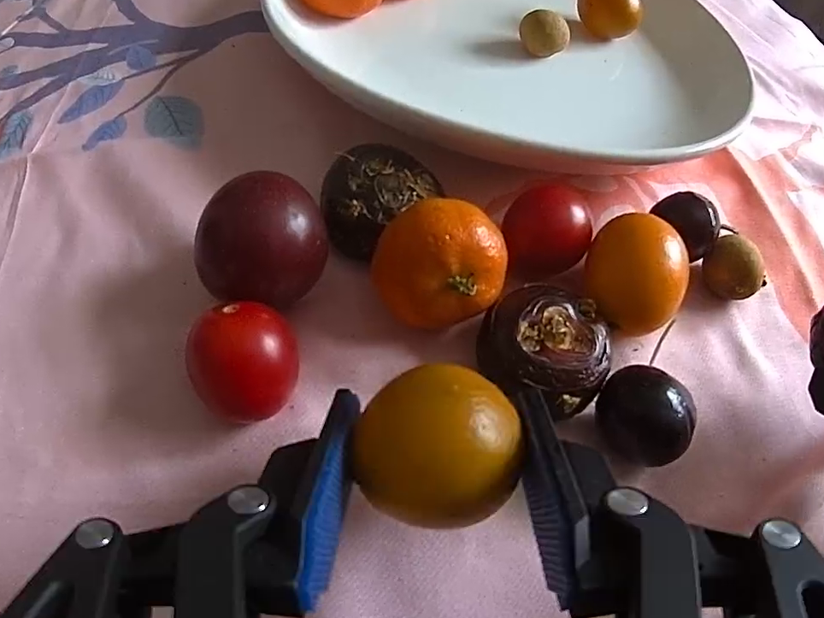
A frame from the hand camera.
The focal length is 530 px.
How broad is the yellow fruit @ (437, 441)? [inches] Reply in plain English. 1.3 inches
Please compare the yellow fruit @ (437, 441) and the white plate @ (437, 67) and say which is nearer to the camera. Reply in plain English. Pretty sure it's the yellow fruit.
